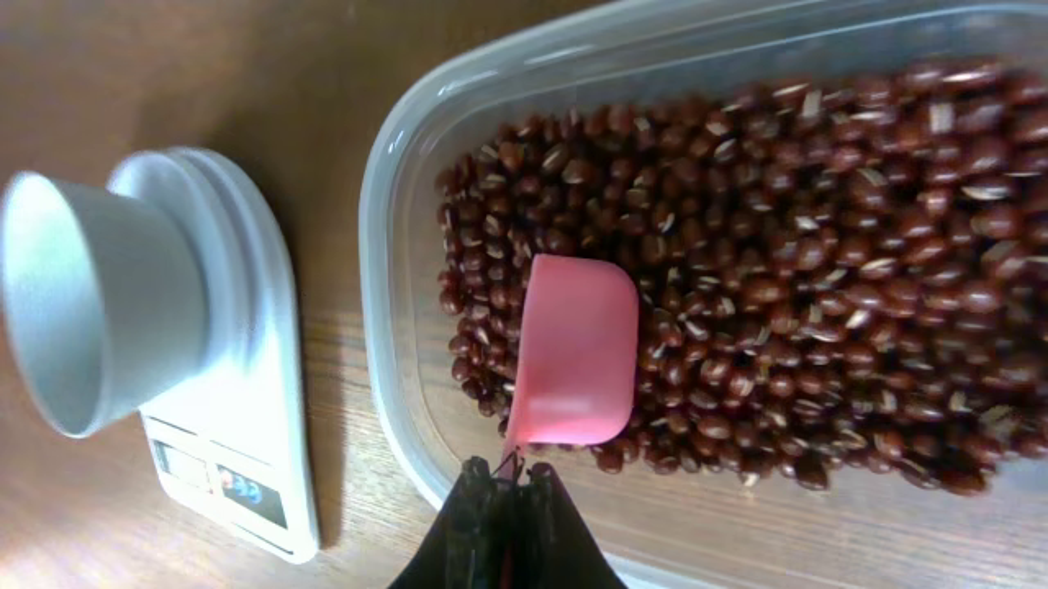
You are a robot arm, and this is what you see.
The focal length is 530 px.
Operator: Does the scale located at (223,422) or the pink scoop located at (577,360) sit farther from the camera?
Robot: The scale.
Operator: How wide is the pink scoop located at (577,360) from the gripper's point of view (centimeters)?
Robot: Roughly 2.7 cm.
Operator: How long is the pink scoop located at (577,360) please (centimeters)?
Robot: Roughly 4.2 cm.
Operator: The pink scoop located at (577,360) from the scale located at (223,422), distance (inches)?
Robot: Roughly 10.0 in.
